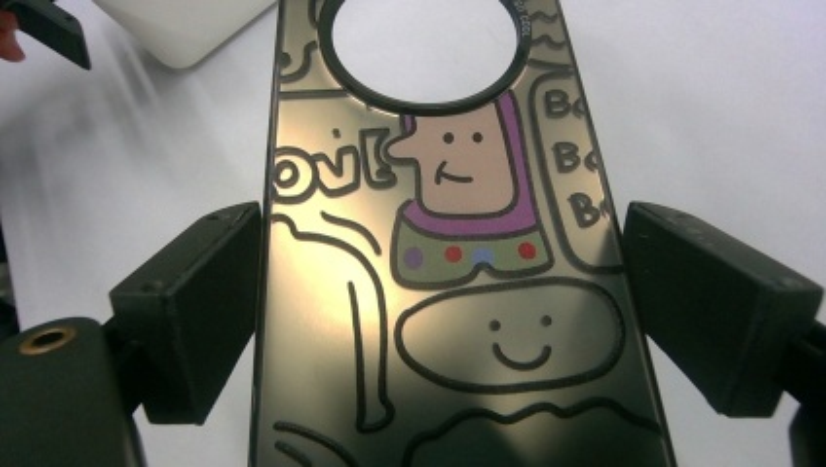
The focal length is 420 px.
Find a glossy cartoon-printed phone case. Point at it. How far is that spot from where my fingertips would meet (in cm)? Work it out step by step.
Where the fingertips would meet: pixel (445, 265), depth ≈ 11.2 cm
Glossy cartoon-printed phone case: pixel (454, 355), depth ≈ 8.1 cm
Forward = object depth − fingertip depth = 8.1 − 11.2 = -3.1 cm
Right of the fingertips ≈ -0.1 cm
Down from the fingertips ≈ 1.5 cm
Straight-line distance = √(forward² + right² + down²) = √((-3.1)² + (-0.1)² + 1.5²) = 3.4 cm
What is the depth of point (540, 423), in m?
0.078
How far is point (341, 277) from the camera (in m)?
0.086
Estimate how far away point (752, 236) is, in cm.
15.4
